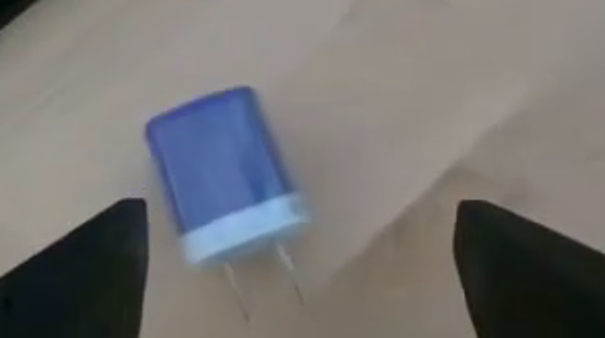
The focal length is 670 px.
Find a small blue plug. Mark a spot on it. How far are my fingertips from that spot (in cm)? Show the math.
Where the fingertips would meet: pixel (300, 223), depth: about 11.0 cm
Small blue plug: pixel (228, 178), depth: about 14.0 cm
Ahead = object depth - fingertip depth = 14.0 - 11.0 = 3.0 cm
Right of the fingertips: about -1.2 cm
Down from the fingertips: about -0.4 cm
Distance = sqrt(ahead^2 + right^2 + down^2) = sqrt(3.0^2 + (-1.2)^2 + (-0.4)^2) = 3.3 cm
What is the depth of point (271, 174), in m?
0.14
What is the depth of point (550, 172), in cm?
16.6
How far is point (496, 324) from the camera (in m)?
0.09
